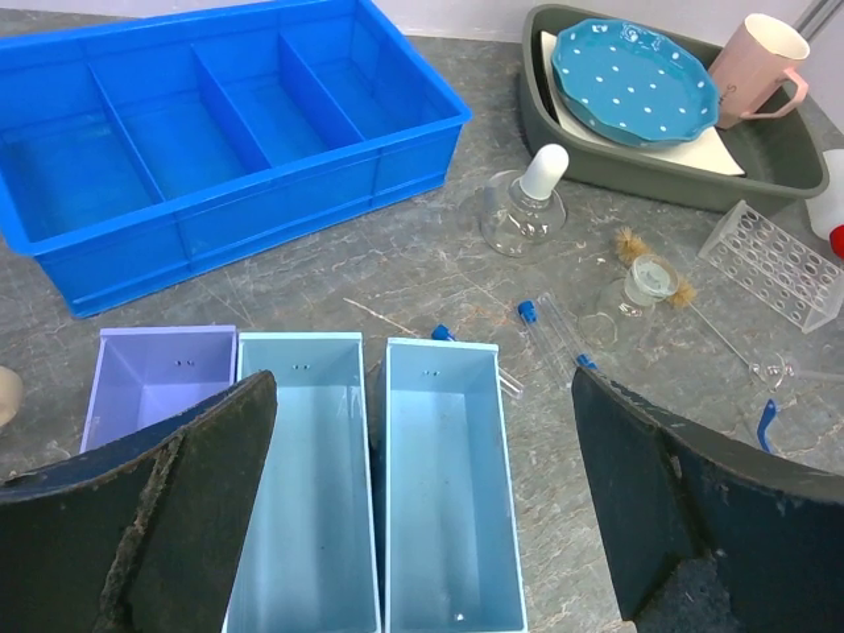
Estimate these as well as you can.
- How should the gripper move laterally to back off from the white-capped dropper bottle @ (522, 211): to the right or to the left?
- left
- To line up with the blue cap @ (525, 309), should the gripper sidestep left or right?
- right
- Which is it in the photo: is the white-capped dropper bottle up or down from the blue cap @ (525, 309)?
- up
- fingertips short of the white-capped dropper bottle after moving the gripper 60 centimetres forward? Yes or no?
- no
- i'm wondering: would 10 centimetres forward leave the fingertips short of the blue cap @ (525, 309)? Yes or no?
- yes
